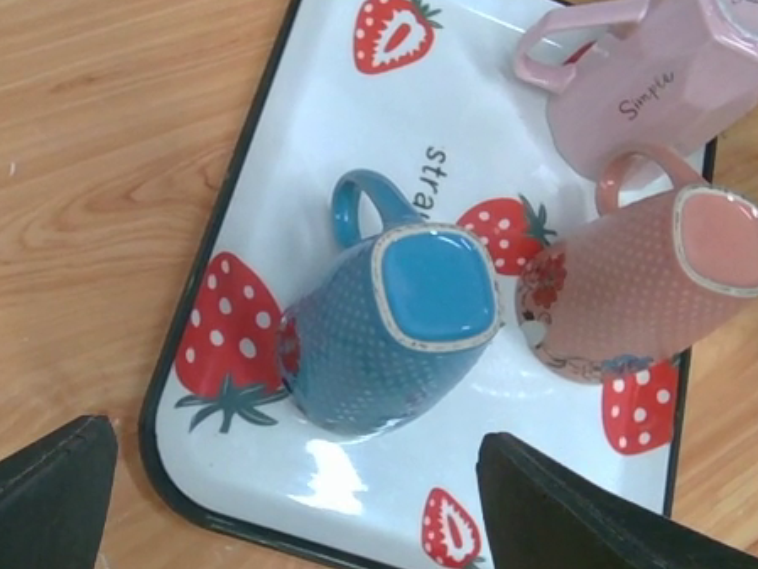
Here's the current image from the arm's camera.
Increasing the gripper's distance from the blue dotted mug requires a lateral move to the left.
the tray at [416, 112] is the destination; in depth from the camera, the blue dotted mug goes farther
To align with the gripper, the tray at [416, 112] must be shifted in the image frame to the left.
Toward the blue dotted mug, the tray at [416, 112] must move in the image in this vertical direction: down.
